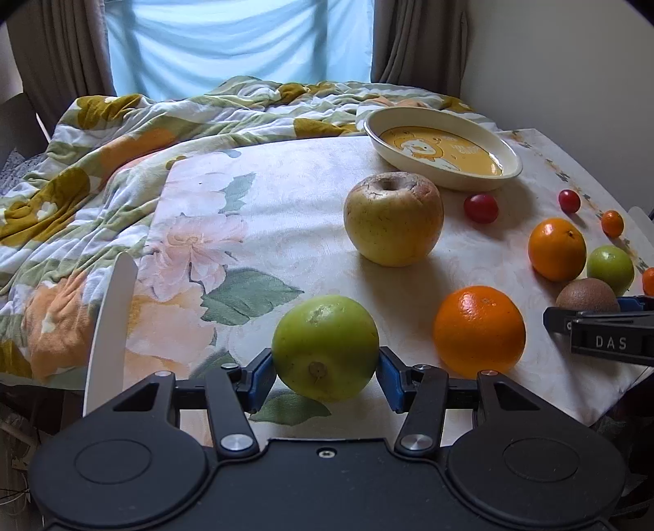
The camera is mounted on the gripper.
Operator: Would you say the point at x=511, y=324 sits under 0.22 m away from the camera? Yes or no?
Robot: Yes.
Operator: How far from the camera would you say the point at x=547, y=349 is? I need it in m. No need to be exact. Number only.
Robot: 0.17
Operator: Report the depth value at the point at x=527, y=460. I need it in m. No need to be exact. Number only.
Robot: 0.05
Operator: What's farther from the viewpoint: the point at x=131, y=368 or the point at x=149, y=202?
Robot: point at x=149, y=202
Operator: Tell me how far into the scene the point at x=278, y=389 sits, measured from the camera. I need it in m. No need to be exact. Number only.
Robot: 0.16
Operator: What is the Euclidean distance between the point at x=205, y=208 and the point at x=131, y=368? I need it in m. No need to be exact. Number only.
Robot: 0.16
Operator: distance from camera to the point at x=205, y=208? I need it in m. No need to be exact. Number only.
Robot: 0.26
